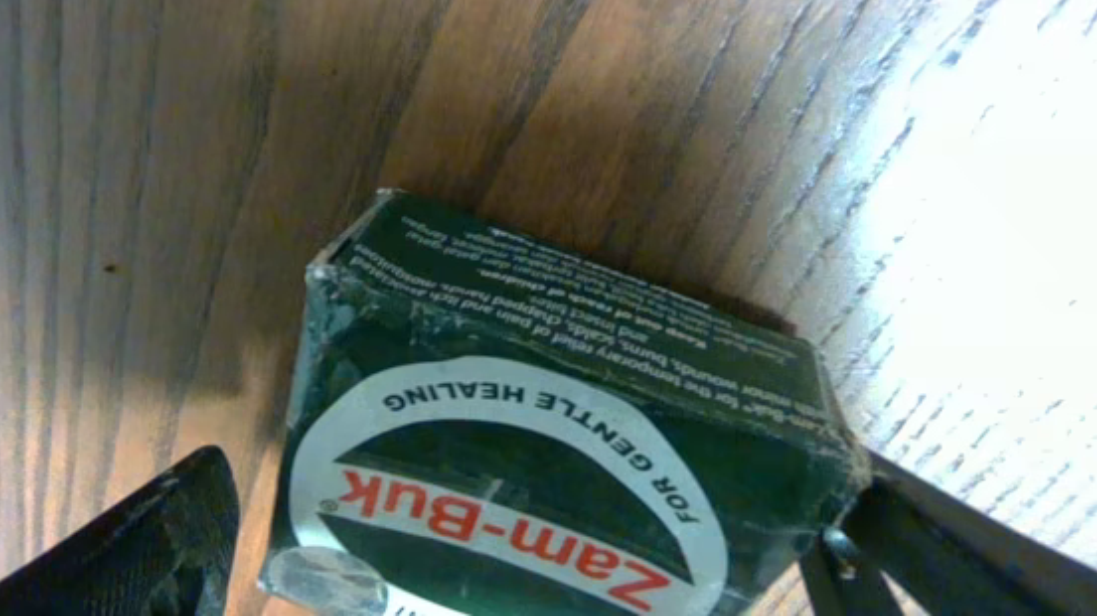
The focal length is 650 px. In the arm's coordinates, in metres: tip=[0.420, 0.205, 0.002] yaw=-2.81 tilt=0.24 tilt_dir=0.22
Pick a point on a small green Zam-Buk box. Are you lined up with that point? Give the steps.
Small green Zam-Buk box: at (573, 450)
Going straight down, the gripper lands at: (489, 491)
Offset right in the picture ≈ 0.013 m
Offset up in the picture ≈ 0.019 m
Picture right, in the arm's axes = (cos(yaw), sin(yaw)) = (cos(-2.81), sin(-2.81)) = (-0.946, -0.326)
Picture up, in the arm's axes = (-sin(yaw), cos(yaw)) = (0.326, -0.946)
Move = offset right × picture right + offset up × picture up = 0.013 × (-0.946, -0.326) + 0.019 × (0.326, -0.946) = (-0.006, -0.022) m
Target = tip + move = (0.420, 0.205) + (-0.006, -0.022) = (0.414, 0.183) m
Distance to move = √((-0.006)² + (-0.022)²) = 0.023 m
Lined up (within 0.02 m)? 0.023 ≥ 0.02, so no
